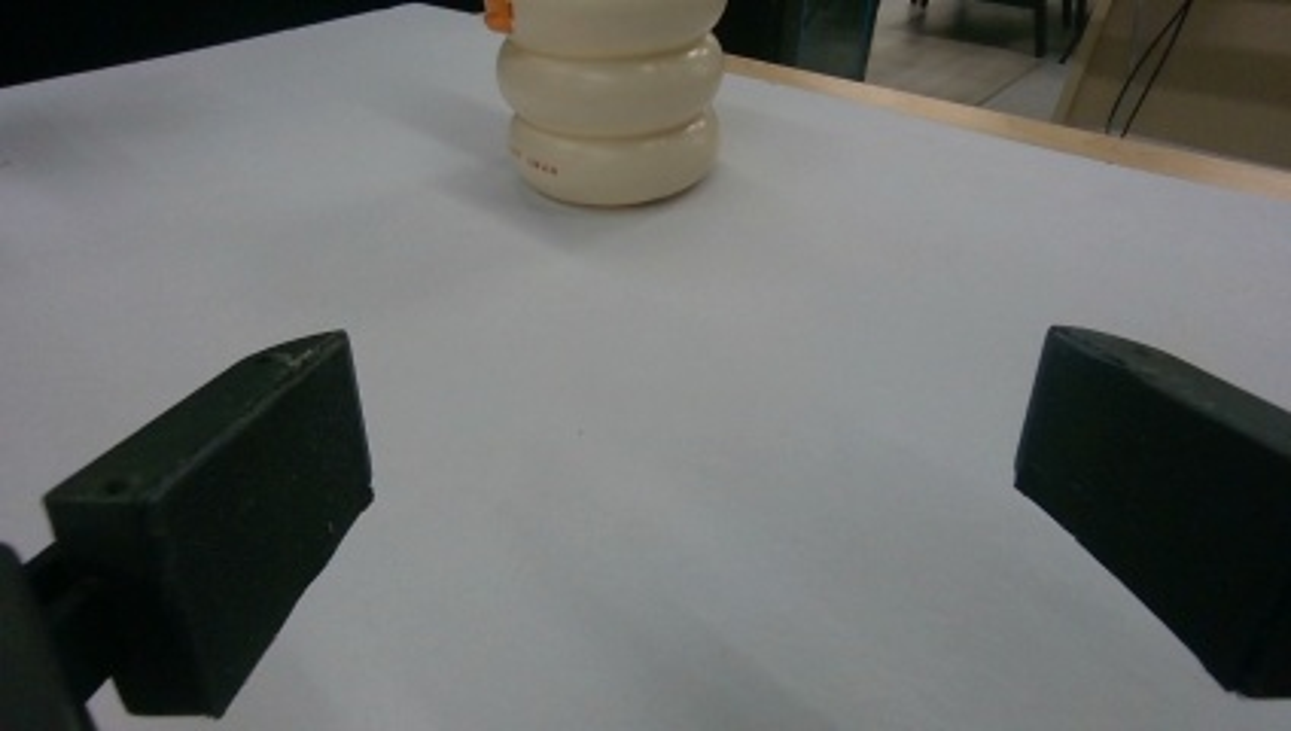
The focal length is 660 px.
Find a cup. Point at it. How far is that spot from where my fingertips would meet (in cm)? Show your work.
Where the fingertips would meet: at (696, 403), depth ≈ 11.2 cm
Cup: at (613, 117), depth ≈ 27.2 cm
Forward = object depth - fingertip depth = 27.2 - 11.2 = 16.0 cm
Right of the fingertips ≈ -2.1 cm
Down from the fingertips ≈ -10.9 cm
Straight-line distance = √(forward² + right² + down²) = √(16.0² + (-2.1)² + (-10.9)²) = 19.5 cm
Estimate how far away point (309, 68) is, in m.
0.478
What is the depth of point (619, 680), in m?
0.141
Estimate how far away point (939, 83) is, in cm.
259.0
